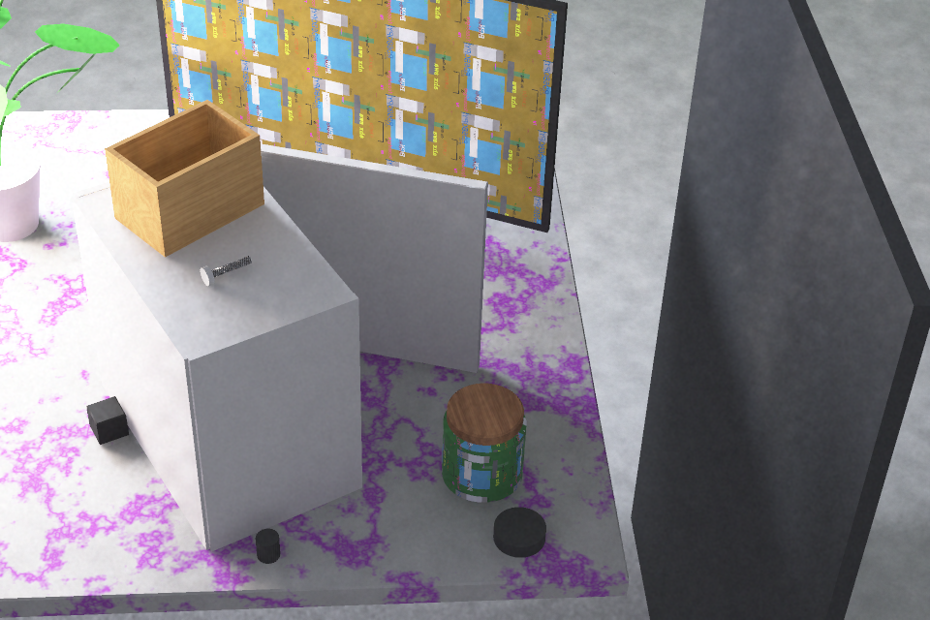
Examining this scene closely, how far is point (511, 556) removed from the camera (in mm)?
1677

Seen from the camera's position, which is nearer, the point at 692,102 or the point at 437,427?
the point at 437,427

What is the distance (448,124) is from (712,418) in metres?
0.610

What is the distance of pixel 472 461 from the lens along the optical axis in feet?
5.528

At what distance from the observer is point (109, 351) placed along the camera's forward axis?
175.4 centimetres

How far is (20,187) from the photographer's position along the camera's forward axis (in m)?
1.975

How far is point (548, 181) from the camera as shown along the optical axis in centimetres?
190.1

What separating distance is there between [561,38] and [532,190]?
0.702ft

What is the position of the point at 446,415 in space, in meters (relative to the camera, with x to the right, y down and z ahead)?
(-0.020, 0.110, 1.709)

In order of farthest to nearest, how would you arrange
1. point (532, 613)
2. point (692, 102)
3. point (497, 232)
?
point (532, 613) → point (692, 102) → point (497, 232)

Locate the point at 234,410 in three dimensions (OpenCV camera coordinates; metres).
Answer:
(-0.221, 0.096, 1.564)

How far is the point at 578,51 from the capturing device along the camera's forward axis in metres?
4.063

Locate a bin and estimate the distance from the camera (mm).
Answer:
[192, 189], 1582 mm

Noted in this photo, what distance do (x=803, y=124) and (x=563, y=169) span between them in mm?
1951

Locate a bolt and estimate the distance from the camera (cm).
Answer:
[223,269], 157.3 cm

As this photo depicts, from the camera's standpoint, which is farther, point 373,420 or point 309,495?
point 373,420

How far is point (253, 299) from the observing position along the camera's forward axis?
155.9 centimetres

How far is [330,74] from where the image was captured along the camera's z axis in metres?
1.916

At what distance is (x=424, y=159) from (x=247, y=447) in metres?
0.493
